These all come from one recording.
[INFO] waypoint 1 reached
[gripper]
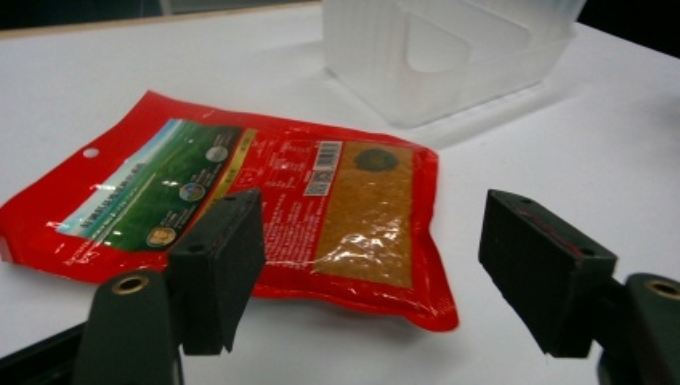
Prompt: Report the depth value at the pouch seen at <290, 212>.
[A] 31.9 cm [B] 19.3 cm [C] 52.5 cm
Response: B

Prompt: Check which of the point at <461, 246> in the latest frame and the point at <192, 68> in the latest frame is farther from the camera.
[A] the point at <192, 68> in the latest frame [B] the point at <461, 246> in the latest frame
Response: A

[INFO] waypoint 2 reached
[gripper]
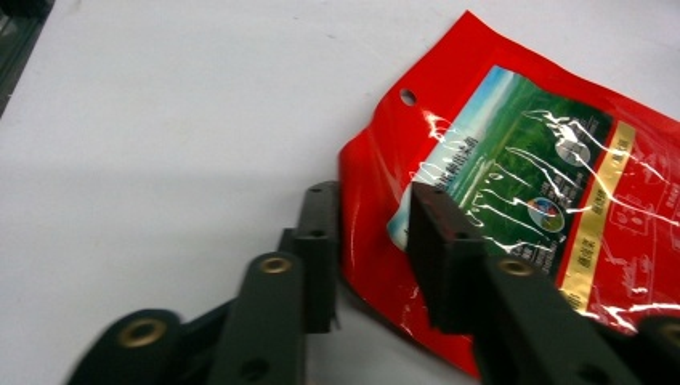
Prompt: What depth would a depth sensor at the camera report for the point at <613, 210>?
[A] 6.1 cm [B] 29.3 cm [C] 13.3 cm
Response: C

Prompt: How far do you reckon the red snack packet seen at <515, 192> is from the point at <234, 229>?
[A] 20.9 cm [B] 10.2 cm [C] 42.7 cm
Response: B

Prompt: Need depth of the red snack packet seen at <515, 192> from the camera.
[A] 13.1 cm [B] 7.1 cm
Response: A

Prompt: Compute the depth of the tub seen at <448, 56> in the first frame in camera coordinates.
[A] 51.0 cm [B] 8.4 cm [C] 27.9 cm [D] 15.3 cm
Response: C

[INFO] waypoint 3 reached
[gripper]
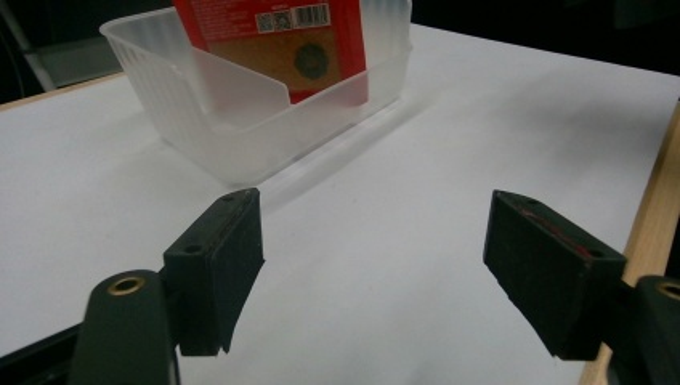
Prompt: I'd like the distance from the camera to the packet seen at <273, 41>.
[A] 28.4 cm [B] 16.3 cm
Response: A

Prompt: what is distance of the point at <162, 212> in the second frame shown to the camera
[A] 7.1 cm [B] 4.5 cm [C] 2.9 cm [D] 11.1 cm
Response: D

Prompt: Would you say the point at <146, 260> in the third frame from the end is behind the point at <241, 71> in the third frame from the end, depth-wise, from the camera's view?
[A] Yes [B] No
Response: B

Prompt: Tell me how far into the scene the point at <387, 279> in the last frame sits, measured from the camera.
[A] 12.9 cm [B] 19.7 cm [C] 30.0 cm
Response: B

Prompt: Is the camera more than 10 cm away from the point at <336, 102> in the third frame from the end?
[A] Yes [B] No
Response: A

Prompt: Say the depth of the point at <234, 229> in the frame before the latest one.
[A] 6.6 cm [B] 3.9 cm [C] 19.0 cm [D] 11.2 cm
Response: D

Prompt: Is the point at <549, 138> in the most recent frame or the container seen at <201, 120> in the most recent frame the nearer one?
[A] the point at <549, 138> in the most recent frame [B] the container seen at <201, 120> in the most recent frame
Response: B

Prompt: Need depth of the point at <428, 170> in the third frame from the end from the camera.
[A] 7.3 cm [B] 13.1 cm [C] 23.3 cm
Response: C

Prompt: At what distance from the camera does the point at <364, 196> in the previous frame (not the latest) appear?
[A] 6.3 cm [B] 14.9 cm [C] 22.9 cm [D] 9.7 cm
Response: D

